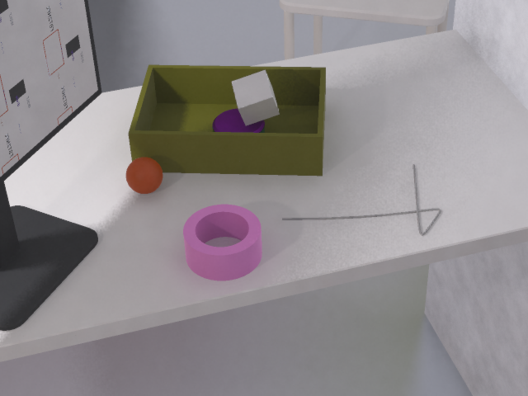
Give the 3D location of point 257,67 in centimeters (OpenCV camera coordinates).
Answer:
(-1.0, -21.9, 172.0)

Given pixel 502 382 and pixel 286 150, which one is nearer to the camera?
pixel 286 150

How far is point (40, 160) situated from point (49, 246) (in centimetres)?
22.7

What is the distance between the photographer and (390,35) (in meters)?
3.458

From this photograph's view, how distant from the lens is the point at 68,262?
1452 millimetres

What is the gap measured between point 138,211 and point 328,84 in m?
0.457

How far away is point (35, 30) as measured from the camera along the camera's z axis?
1.358m

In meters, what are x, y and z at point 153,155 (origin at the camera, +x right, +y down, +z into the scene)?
(-0.172, -0.067, 1.605)

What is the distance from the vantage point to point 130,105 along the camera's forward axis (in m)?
1.777

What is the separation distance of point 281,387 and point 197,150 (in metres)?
0.859

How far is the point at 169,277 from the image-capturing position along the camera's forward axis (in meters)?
1.437

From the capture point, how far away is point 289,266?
1.449 metres

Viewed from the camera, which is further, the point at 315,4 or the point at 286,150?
the point at 315,4

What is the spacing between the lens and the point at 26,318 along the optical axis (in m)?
1.376

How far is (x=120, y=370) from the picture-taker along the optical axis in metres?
2.333

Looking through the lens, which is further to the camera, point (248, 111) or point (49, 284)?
point (248, 111)

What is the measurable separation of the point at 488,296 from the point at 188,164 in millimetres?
761
